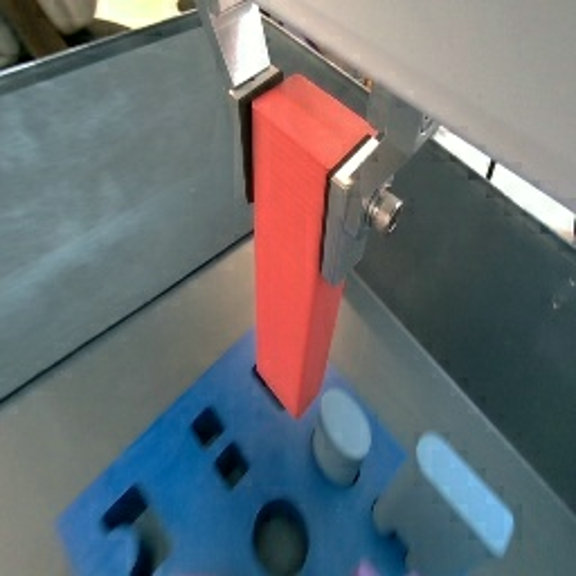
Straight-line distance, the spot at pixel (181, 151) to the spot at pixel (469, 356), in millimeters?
373 millimeters
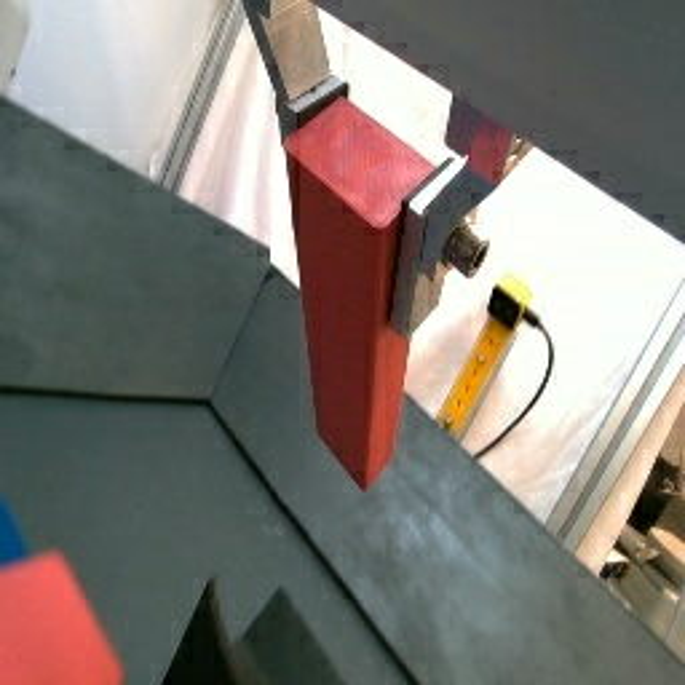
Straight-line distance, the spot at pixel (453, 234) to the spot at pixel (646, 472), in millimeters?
556 millimeters
